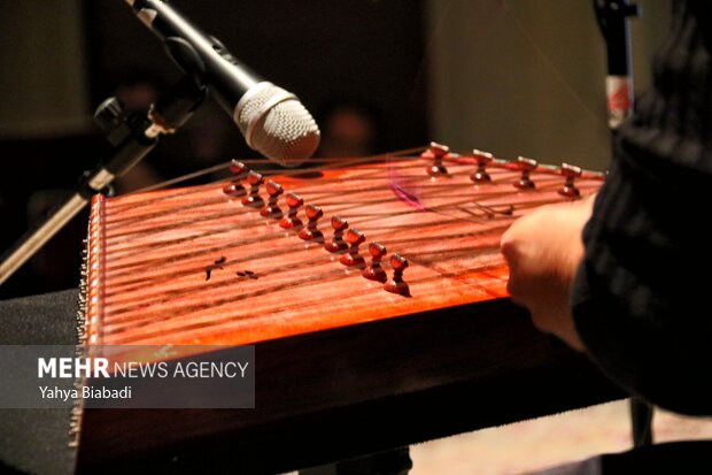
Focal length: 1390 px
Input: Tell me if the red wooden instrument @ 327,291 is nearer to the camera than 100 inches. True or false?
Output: True
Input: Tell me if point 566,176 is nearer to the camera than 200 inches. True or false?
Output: True
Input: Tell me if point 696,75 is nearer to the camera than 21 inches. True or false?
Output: False
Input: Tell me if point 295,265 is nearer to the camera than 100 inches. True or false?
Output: True
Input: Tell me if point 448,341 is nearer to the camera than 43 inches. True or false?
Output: False
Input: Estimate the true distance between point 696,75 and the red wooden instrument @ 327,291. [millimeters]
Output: ~521 millimeters
